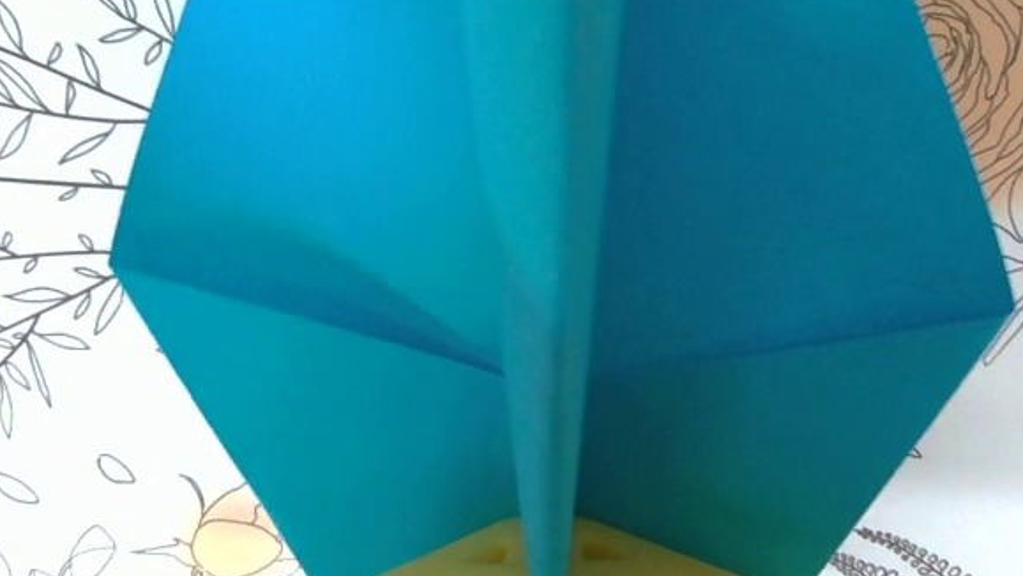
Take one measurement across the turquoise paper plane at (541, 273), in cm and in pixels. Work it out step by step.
True size ≈ 9.6 cm
Opposite edges: (119, 273), (1002, 273)
Size in pixels = 1002 − 119 = 883 px
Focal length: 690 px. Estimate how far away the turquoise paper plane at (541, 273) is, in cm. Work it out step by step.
Distance from the camera = focal length × true size ÷ size in pixels = 690 × 9.6 ÷ 883 = 7.5 cm
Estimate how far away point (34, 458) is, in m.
0.100
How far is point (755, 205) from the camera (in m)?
0.074
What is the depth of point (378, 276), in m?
0.075
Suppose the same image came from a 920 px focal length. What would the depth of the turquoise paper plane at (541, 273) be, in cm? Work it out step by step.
Distance from the camera = focal length × true size ÷ size in pixels = 920 × 9.6 ÷ 883 = 10.0 cm
